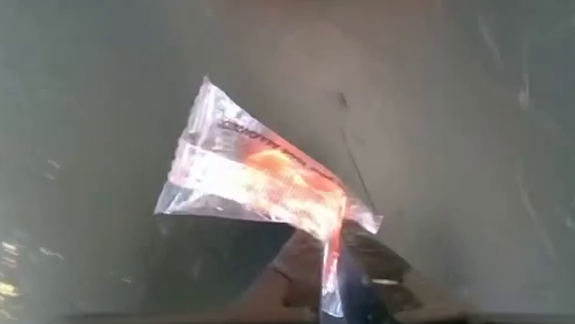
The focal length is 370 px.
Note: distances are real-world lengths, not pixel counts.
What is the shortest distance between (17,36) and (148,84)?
0.157 ft

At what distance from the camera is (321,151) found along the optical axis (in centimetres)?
12.4

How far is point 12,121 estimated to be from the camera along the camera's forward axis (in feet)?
0.414

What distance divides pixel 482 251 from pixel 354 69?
0.243ft

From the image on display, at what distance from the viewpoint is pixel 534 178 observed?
0.402ft

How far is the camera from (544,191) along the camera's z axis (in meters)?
0.122

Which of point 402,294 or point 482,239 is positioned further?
point 482,239

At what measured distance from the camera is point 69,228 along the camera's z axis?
12.3 cm

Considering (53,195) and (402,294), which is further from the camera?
(53,195)

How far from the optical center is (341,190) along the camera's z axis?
11.9 centimetres

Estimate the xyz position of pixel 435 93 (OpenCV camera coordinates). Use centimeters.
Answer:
(5.0, -2.3, 12.5)

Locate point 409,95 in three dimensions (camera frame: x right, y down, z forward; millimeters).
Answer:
(41, -22, 125)

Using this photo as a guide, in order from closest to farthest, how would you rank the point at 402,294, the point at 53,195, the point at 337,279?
the point at 402,294 → the point at 337,279 → the point at 53,195

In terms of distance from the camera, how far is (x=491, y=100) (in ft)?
0.410

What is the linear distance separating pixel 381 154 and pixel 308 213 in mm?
33

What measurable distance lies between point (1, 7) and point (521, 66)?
0.585 feet

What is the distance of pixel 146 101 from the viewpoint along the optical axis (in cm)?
12.6
